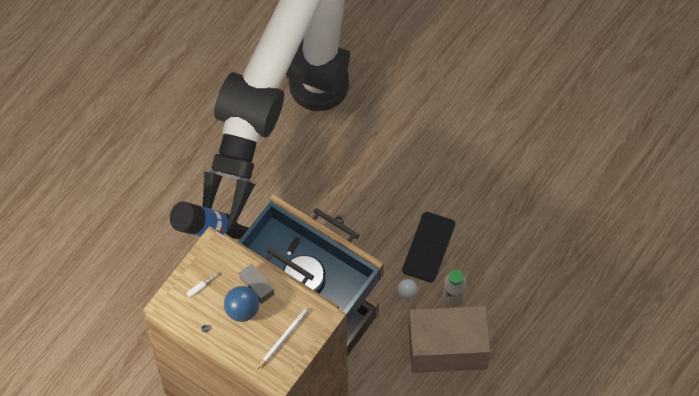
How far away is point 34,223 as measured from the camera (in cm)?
430.7

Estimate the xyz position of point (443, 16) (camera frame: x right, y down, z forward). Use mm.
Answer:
(216, -415, 4527)

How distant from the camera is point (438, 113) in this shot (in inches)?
173.93

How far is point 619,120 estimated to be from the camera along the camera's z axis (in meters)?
4.407

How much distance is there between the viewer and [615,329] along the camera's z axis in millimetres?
4190

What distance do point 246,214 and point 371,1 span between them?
1.991 feet

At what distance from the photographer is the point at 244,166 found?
13.089ft

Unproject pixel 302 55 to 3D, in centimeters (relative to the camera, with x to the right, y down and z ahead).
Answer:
(-10.3, -31.0, 431.9)

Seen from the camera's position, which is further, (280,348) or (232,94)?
(232,94)

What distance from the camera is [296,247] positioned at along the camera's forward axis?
156.25 inches

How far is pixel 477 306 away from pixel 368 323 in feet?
0.771

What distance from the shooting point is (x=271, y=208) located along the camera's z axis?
156.02 inches

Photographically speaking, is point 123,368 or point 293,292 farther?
point 123,368

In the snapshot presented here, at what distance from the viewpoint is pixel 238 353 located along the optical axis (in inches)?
145.36

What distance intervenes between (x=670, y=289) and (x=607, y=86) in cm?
50.7

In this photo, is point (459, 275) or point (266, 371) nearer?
point (266, 371)

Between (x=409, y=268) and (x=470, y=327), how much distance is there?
0.230 meters
